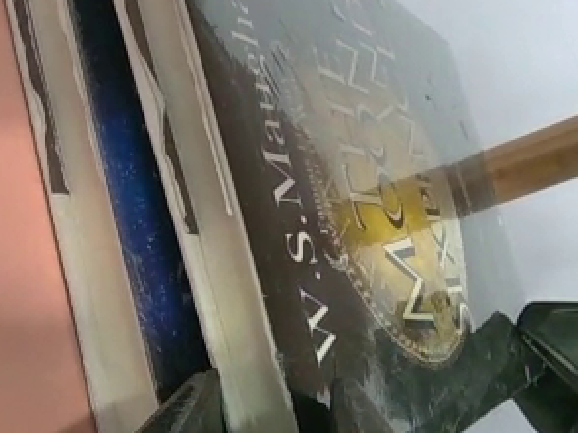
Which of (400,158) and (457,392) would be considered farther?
(400,158)

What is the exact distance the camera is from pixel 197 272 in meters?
0.143

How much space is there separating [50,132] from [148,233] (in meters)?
0.029

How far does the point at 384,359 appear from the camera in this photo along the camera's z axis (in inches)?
7.18

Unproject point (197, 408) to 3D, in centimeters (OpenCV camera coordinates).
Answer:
(-1.4, 3.0, 11.9)

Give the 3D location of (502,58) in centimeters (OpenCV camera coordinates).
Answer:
(18.4, -13.5, 67.6)

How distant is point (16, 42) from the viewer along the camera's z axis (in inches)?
6.42

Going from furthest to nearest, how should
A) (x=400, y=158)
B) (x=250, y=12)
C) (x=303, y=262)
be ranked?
(x=400, y=158) → (x=250, y=12) → (x=303, y=262)

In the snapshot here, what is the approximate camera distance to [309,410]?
0.141 metres

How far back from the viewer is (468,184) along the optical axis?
1.076ft

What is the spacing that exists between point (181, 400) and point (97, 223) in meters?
0.041

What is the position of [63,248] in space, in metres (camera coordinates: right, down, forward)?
(-0.045, 0.007, 0.155)

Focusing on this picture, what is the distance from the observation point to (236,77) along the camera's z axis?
16.4cm

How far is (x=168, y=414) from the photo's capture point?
0.116 metres

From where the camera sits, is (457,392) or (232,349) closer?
(232,349)

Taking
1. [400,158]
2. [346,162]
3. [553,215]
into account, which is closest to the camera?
[346,162]

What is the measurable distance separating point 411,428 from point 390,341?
0.022m

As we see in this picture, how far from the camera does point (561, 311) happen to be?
29.5 cm

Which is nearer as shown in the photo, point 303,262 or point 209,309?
point 209,309

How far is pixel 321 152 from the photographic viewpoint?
0.192 metres

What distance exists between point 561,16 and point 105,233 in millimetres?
593

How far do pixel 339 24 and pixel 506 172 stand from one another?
186 mm

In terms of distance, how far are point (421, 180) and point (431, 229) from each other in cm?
1.8
